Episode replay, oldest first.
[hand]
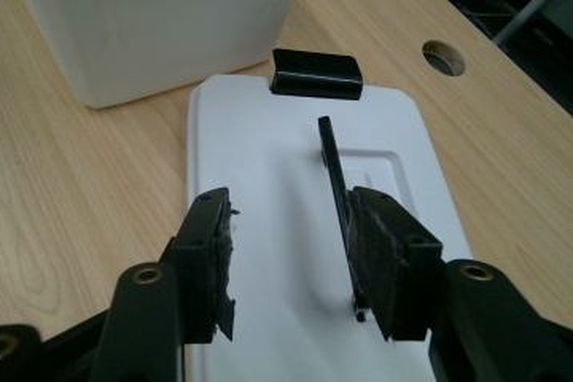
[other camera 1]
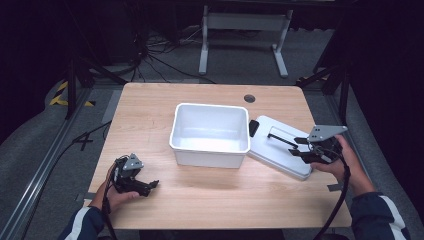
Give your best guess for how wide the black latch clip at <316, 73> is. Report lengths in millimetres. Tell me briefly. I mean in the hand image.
Just about 31 millimeters.

